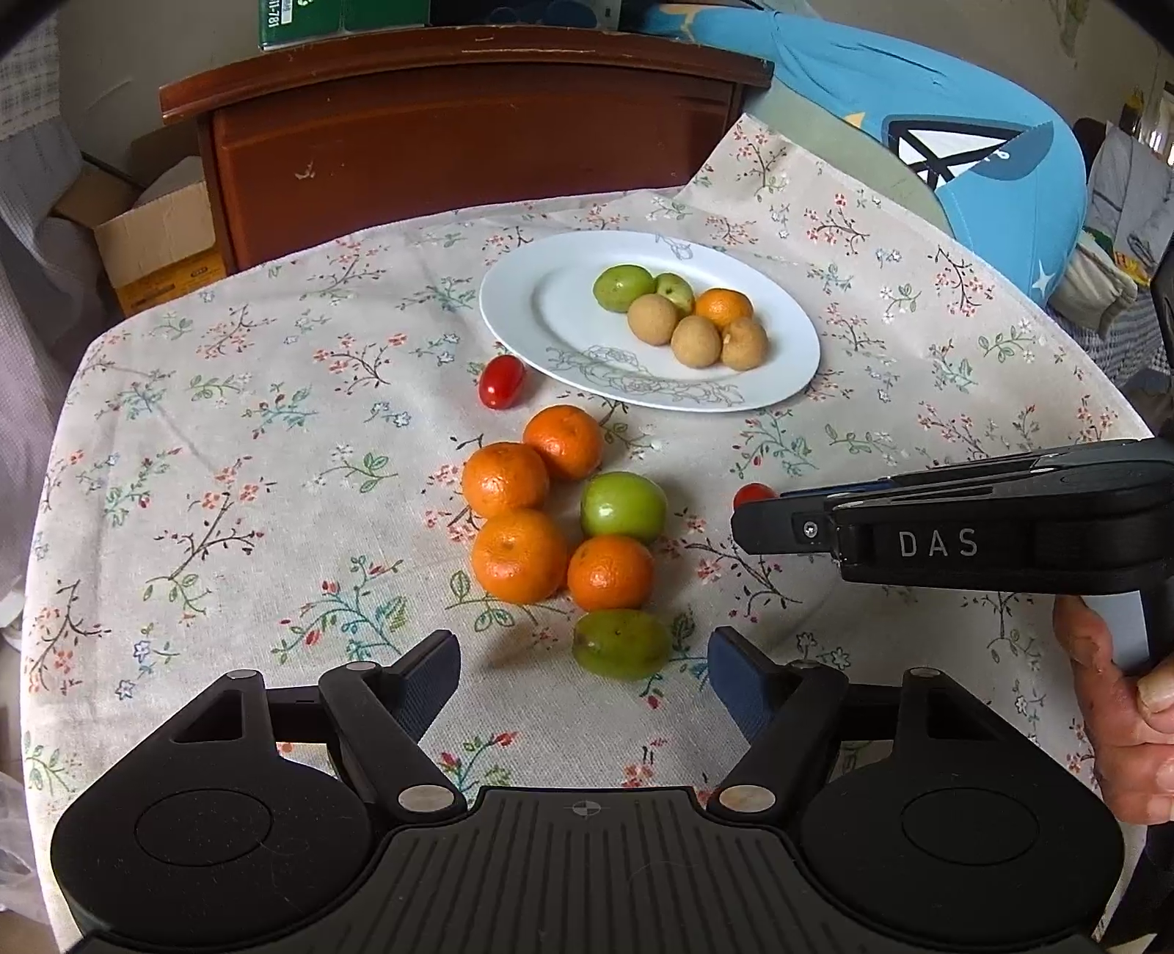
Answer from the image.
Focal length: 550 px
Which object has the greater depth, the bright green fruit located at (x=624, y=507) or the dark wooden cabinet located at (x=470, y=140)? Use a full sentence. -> Between the bright green fruit located at (x=624, y=507) and the dark wooden cabinet located at (x=470, y=140), the one lying at greater depth is the dark wooden cabinet.
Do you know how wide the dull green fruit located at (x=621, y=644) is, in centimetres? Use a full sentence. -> The real-world width of the dull green fruit located at (x=621, y=644) is close to 2.2 centimetres.
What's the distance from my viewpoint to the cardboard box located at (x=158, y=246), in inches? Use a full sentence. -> The distance from the camera to the cardboard box located at (x=158, y=246) is 13.7 inches.
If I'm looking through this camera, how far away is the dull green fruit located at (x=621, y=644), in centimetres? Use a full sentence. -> The estimated depth of the dull green fruit located at (x=621, y=644) from the camera is 16.3 centimetres.
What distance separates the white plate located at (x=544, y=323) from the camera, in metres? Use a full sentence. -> The white plate located at (x=544, y=323) is at a depth of 0.296 metres.
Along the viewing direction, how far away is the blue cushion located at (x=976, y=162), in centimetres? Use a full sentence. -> The blue cushion located at (x=976, y=162) sits 25.2 centimetres from the camera.
